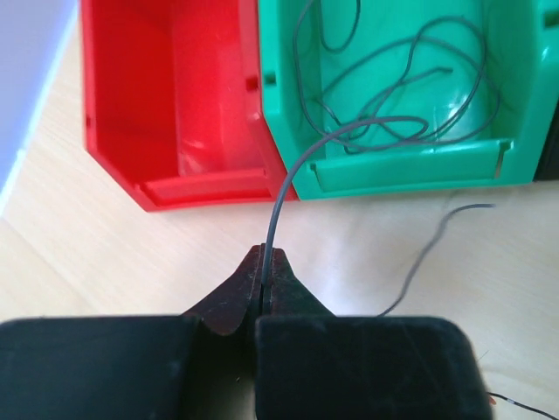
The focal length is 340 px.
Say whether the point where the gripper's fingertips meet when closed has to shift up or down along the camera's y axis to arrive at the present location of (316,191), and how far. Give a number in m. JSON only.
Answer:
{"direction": "up", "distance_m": 0.030}

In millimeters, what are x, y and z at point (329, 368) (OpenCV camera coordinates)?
(4, 14, 31)

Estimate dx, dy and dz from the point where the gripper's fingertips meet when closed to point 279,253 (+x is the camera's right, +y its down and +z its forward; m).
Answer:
(0.005, -0.001, -0.017)

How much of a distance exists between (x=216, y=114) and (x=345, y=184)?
0.410 ft

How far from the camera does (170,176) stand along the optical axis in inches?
10.43

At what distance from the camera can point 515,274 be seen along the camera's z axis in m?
0.194

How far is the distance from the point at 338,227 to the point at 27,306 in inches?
13.08

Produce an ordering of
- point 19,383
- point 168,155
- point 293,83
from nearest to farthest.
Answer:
point 19,383
point 293,83
point 168,155

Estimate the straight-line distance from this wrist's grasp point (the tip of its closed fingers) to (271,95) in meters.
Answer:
0.074

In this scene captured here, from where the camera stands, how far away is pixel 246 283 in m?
0.100

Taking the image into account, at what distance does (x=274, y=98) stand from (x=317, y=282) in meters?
0.129

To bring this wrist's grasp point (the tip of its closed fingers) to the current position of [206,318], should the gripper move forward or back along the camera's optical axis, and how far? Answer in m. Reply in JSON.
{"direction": "back", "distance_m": 0.076}

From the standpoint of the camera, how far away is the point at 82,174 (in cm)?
31.7

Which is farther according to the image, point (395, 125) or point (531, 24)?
point (395, 125)

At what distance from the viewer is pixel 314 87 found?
0.214m

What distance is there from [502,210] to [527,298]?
5.2cm

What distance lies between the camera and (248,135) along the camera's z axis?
0.249 meters

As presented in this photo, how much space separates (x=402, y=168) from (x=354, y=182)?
27mm

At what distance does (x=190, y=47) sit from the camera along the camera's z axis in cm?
26.8

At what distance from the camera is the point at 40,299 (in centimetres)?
33.9

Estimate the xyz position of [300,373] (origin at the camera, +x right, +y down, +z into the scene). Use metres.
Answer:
(0.002, 0.014, 0.031)

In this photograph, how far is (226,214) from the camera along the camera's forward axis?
0.860 ft

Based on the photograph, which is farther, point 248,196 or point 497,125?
point 248,196

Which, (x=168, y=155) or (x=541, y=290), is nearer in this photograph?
(x=541, y=290)

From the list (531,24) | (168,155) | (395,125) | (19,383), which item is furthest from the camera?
(168,155)

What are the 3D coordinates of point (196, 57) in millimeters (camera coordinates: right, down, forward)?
(-67, -123, 267)

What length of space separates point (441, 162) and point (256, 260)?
109 millimetres
